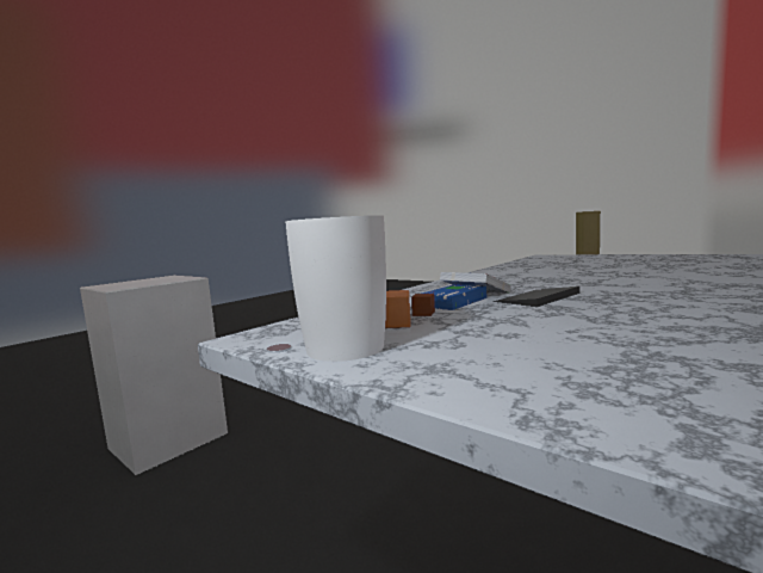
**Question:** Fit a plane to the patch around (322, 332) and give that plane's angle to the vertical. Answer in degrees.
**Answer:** 6

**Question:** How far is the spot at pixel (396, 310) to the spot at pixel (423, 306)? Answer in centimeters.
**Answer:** 6.7

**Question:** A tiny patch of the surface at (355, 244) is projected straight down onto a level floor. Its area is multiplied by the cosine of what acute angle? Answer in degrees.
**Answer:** 89

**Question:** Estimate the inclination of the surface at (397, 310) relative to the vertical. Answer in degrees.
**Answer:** 0

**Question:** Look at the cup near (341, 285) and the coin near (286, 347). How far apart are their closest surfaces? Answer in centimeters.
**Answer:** 2.0

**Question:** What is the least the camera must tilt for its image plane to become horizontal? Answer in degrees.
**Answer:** 81

